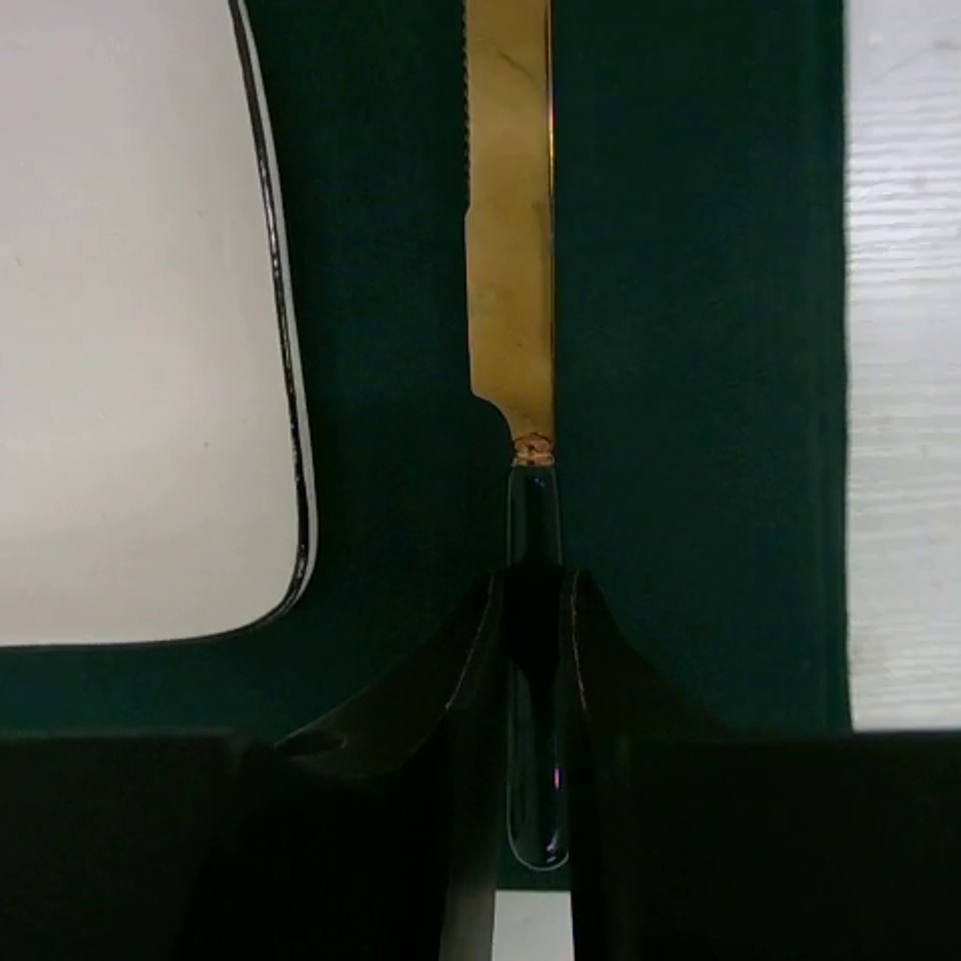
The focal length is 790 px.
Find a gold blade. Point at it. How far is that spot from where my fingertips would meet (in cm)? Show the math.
Where the fingertips would meet: at (538, 588), depth: about 14.9 cm
Gold blade: at (507, 31), depth: about 17.0 cm
Ahead = object depth - fingertip depth = 17.0 - 14.9 = 2.1 cm
Right of the fingertips: about -0.8 cm
Down from the fingertips: about -11.7 cm
Total distance = sqrt(ahead^2 + right^2 + down^2) = sqrt(2.1^2 + (-0.8)^2 + (-11.7)^2) = 11.9 cm
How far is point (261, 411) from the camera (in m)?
0.178
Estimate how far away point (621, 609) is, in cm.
18.9
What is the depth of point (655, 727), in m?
0.078
